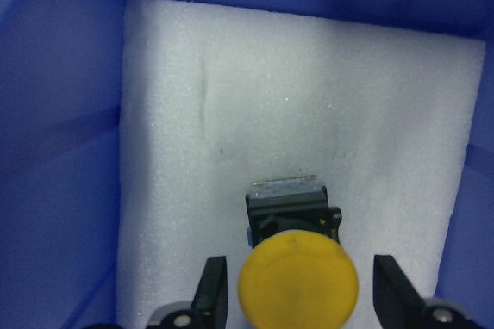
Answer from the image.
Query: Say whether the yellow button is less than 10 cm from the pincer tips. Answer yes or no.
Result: Yes
